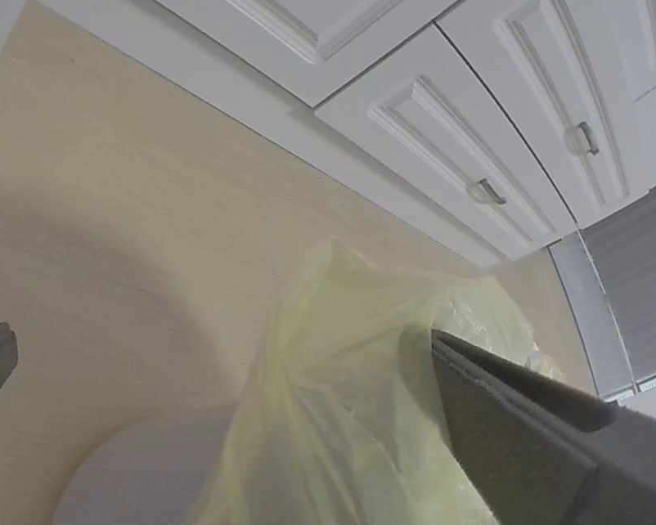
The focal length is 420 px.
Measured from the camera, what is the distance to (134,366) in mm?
303

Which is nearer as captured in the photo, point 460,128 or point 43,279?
point 43,279

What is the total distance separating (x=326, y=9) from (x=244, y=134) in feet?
0.668

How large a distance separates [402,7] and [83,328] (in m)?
0.417

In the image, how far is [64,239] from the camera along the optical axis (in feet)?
0.920

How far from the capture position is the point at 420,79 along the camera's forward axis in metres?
0.487

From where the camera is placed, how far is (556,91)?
54.4 centimetres

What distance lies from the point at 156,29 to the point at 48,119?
15.8 centimetres

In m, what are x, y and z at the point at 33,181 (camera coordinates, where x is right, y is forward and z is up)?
(-0.222, 0.268, 0.050)

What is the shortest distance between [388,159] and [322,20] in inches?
10.64

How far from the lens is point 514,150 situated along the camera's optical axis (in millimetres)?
655

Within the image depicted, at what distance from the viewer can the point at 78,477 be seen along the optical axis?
0.237 m

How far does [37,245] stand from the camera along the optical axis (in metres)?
0.260

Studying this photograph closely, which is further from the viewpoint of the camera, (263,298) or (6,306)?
(263,298)

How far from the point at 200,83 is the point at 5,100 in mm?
238

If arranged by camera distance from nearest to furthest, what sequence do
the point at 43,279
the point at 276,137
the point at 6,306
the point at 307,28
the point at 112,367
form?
the point at 6,306
the point at 43,279
the point at 112,367
the point at 307,28
the point at 276,137

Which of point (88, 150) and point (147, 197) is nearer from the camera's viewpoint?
point (88, 150)

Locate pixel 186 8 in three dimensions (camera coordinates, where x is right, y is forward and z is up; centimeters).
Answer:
(-12.9, 34.2, 24.2)

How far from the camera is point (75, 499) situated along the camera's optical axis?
0.755 ft

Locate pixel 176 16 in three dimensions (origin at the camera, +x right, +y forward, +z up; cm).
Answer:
(-14.5, 35.5, 24.3)

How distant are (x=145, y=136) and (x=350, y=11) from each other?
24.8 centimetres

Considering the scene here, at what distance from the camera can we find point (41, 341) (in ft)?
0.812

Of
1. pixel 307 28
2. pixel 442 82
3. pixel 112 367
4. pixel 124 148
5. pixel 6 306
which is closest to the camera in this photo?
pixel 6 306
